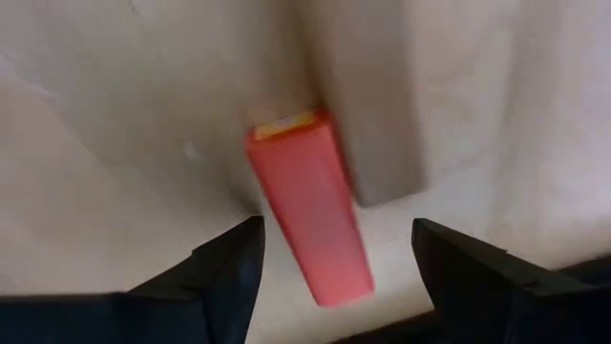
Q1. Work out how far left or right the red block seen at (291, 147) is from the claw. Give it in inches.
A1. left: 0.6

